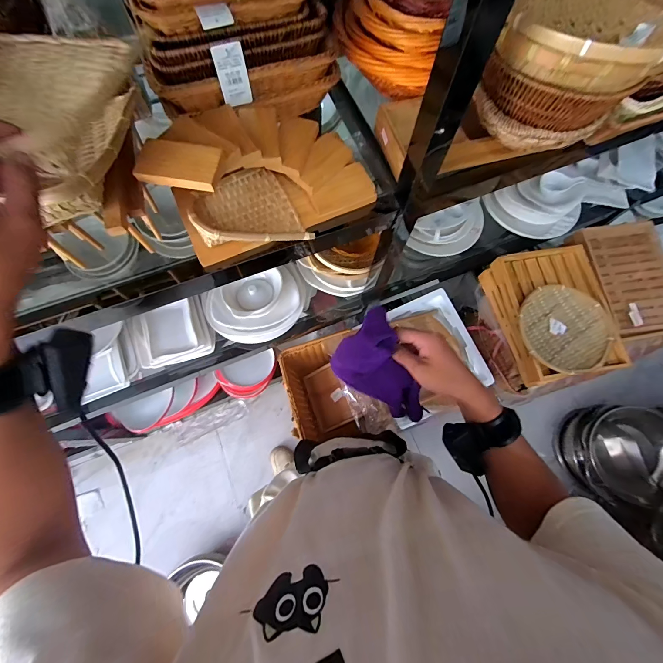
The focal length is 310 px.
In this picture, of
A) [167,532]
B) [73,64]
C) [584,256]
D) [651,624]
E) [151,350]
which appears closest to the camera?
[651,624]

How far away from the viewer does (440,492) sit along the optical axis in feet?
1.13

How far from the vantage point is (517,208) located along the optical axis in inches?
38.93

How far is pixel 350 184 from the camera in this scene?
1.634ft

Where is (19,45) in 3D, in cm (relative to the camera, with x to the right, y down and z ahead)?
(-29.1, -26.6, 29.0)

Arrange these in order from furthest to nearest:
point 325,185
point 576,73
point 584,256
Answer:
point 584,256 → point 325,185 → point 576,73

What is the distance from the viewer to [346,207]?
0.51m

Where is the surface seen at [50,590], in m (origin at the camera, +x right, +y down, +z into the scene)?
(-0.197, 0.181, 0.218)

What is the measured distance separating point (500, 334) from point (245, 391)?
37.62 inches

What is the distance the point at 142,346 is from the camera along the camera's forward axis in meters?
0.85

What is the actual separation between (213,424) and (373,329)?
48.75 inches

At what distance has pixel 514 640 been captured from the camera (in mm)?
175

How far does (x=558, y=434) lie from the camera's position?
4.194 ft

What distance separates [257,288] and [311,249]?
0.22 m

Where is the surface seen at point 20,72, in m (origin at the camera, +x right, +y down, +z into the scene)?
(-0.282, -0.235, 0.282)

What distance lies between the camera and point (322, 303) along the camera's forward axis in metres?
1.37

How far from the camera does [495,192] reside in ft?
3.30

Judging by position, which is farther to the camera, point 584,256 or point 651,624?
point 584,256

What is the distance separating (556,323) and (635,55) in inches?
26.42

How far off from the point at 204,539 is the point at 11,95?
1.45 metres

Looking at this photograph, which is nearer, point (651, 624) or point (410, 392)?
point (651, 624)

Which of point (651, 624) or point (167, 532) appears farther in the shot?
point (167, 532)

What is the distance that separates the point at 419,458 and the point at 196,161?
0.57m
